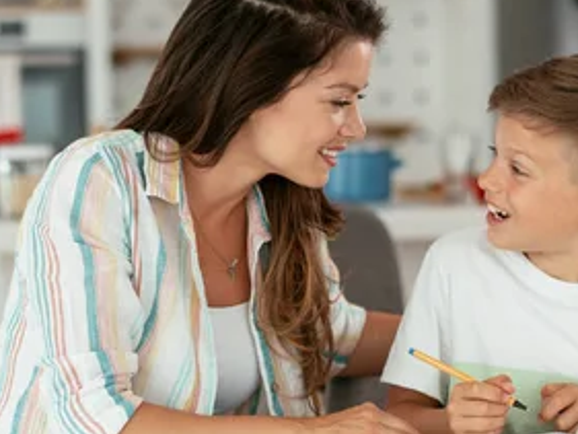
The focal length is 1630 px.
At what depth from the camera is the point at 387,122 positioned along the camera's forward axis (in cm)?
698

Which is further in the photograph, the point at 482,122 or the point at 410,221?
the point at 482,122

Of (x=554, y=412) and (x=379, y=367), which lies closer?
(x=554, y=412)

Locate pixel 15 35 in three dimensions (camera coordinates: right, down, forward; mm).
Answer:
(-1065, -704, 6341)

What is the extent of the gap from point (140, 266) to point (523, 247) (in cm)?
46

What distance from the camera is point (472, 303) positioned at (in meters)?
1.99

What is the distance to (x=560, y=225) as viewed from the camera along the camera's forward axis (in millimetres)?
1933

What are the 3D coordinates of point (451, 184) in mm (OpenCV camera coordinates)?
(430, -87, 4342)

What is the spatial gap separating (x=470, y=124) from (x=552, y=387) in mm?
5098

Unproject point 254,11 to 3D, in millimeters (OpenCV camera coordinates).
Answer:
(-41, -237, 1890)

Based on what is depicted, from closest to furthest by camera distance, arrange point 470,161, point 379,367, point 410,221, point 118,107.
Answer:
point 379,367 < point 410,221 < point 470,161 < point 118,107

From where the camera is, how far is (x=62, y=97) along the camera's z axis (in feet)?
21.2

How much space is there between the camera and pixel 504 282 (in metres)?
1.98

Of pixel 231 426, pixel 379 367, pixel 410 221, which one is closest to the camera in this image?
pixel 231 426

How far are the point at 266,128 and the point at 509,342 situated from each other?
0.39 metres

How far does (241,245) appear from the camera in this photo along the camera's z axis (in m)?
2.05

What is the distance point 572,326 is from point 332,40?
0.44 m

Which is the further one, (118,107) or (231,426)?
(118,107)

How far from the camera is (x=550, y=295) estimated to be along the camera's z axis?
6.40 feet

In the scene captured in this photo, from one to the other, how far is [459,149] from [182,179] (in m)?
2.45

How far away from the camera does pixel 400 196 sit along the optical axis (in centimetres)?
442

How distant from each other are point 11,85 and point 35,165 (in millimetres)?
2650

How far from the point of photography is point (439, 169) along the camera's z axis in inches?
176
